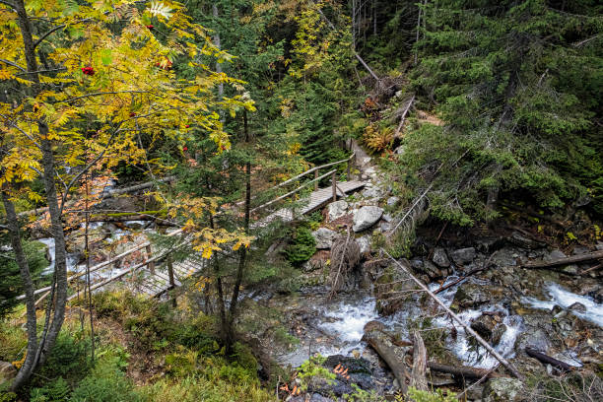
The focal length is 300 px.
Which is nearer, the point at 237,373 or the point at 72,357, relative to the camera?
the point at 72,357

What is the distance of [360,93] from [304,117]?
4919 millimetres

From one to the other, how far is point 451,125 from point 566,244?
489 centimetres

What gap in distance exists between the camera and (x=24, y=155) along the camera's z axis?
288cm

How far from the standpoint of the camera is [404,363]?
6422 millimetres

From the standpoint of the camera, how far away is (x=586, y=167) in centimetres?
870

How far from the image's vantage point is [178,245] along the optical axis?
5.30 m

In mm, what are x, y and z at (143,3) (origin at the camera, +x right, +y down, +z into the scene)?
(-1322, -1651, 2537)

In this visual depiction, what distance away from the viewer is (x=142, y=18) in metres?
2.32

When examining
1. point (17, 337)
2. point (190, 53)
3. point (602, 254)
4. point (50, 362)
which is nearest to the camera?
point (190, 53)

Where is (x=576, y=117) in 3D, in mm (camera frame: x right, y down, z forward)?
(6674, -2018, 7355)

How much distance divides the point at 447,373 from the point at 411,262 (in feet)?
11.9

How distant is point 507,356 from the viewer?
637 centimetres

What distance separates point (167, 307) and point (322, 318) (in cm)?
389

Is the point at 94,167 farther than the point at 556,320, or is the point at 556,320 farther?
the point at 556,320

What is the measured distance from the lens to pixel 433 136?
838 centimetres

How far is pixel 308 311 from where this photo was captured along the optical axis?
841 centimetres

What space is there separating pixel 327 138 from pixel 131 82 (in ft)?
42.0

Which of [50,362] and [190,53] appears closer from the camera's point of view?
[190,53]

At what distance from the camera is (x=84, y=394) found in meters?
3.19

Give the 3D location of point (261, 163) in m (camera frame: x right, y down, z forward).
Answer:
(-0.66, -0.63, 5.02)

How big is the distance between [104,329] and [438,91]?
9.85 metres

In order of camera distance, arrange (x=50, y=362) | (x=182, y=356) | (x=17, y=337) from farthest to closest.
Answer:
(x=182, y=356) > (x=17, y=337) > (x=50, y=362)
